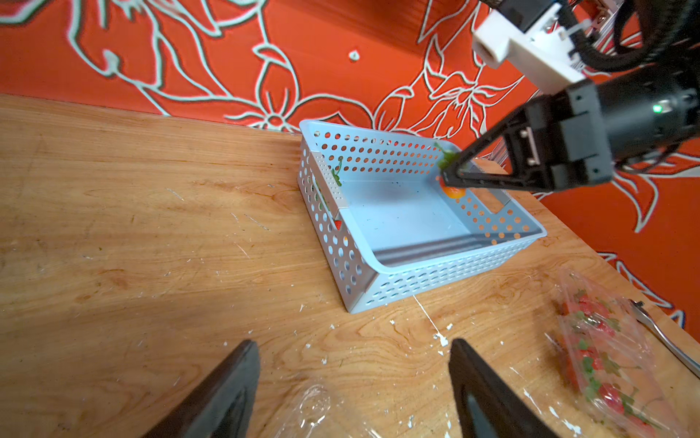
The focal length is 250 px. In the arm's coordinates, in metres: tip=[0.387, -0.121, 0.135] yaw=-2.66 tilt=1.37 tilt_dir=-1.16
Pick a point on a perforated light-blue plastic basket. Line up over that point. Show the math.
Perforated light-blue plastic basket: at (414, 239)
Spot straight below the gripper: (296, 428)
Error right in the image ≈ 0.128 m
Error up in the image ≈ 0.201 m
Image right, in the arm's axes = (cos(yaw), sin(yaw)) = (cos(-2.66), sin(-2.66)) = (-0.886, -0.463)
Image up, in the arm's axes = (-sin(yaw), cos(yaw)) = (0.463, -0.886)
Move = error right × image right + error up × image up = 0.128 × (-0.886, -0.463) + 0.201 × (0.463, -0.886) = (-0.020, -0.237) m
Target = tip + move = (0.387, -0.121) + (-0.020, -0.237) = (0.367, -0.358) m
Distance to move = √((-0.020)² + (-0.237)²) = 0.238 m
Already lined up (within 0.02 m)? 0.238 ≥ 0.02, so no
